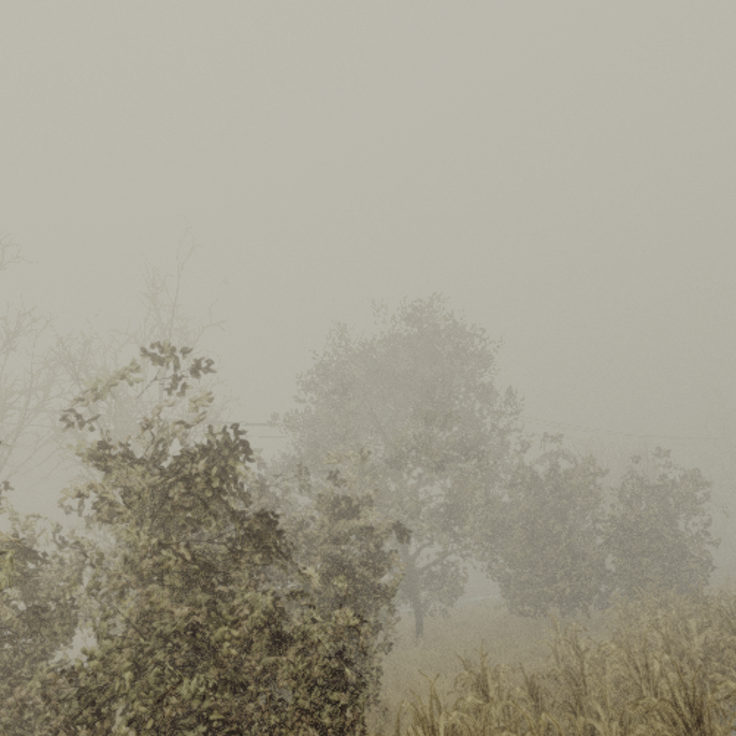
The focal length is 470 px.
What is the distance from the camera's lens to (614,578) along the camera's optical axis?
62.0 ft

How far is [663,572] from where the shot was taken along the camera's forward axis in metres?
18.5

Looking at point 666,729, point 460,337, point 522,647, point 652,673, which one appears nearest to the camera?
point 666,729

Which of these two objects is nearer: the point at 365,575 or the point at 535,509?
the point at 365,575

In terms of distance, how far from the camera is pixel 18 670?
7171 mm

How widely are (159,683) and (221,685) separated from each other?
0.99 metres

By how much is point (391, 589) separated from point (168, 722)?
16.5 ft

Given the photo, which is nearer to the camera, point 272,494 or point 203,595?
point 203,595

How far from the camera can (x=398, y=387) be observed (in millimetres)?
21452

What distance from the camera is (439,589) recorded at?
21936 mm

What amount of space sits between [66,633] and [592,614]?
20.4 metres

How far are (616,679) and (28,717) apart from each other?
1041cm

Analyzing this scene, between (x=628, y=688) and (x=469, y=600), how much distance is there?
3156 centimetres

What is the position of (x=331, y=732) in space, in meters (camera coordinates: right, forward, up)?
(-0.48, 5.94, -4.62)

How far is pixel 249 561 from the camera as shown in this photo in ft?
23.0

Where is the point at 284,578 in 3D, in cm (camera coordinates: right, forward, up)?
(-197, 1084, -492)

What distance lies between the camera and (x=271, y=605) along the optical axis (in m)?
6.59

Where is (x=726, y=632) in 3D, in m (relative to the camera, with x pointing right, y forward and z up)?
(6.54, 9.06, -4.88)

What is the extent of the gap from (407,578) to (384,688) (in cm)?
672

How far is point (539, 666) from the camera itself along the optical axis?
13006 millimetres

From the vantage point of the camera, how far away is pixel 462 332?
71.5 ft

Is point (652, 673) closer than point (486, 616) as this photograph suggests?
Yes

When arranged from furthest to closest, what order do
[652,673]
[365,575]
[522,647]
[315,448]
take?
[315,448]
[522,647]
[365,575]
[652,673]
